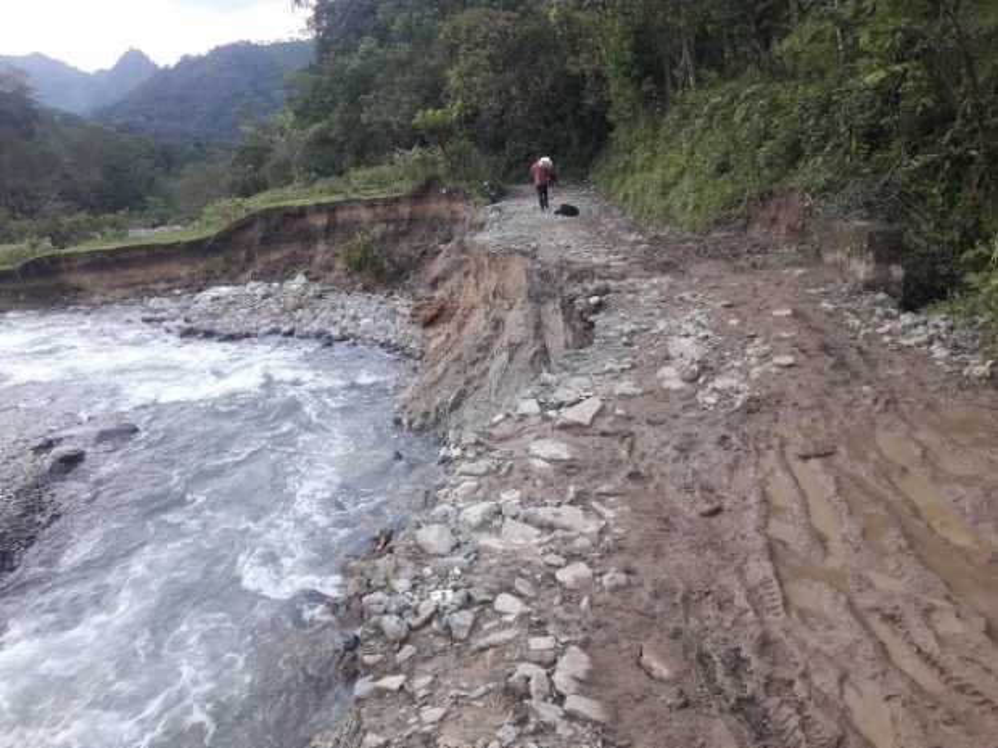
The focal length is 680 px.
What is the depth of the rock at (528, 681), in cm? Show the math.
Opposite edges: (506, 682), (550, 682)
Actual size ≈ 24.7 cm
Size in the image = 550 − 506 = 44 px
Distance = focal length × actual size ÷ size in the image = 680 × 24.7 ÷ 44 = 381.7 cm
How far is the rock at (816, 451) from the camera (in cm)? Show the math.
Opposite edges: (795, 454), (837, 448)
Actual size ≈ 33.9 cm
Size in the image = √((837 − 795)² + (454 − 448)²) = 42 px
Distance = focal length × actual size ÷ size in the image = 680 × 33.9 ÷ 42 = 548.9 cm
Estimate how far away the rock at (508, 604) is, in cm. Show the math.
Opposite edges: (495, 598), (527, 612)
Actual size ≈ 23.1 cm
Size in the image = √((527 − 495)² + (612 − 598)²) = 35 px
Distance = focal length × actual size ÷ size in the image = 680 × 23.1 ÷ 35 = 448.8 cm
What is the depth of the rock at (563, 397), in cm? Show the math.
Opposite edges: (547, 402), (582, 391)
Actual size ≈ 39.0 cm
Size in the image = √((582 − 547)² + (402 − 391)²) = 37 px
Distance = focal length × actual size ÷ size in the image = 680 × 39.0 ÷ 37 = 716.8 cm
